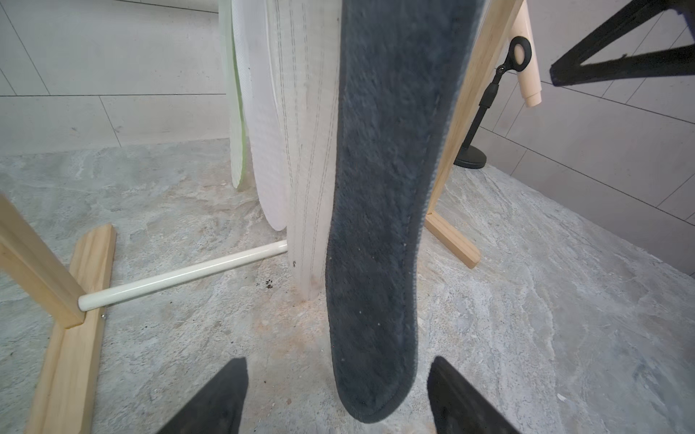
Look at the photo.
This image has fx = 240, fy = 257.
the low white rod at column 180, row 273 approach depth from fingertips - 13.0 cm.
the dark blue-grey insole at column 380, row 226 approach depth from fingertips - 3.4 cm.
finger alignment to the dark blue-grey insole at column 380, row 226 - 1.9 cm to the right; 4.0 cm up.
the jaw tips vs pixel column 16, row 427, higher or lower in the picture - Higher.
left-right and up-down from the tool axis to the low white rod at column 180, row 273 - 15.3 cm to the left; 5.7 cm down.
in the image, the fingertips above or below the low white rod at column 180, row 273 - Below.
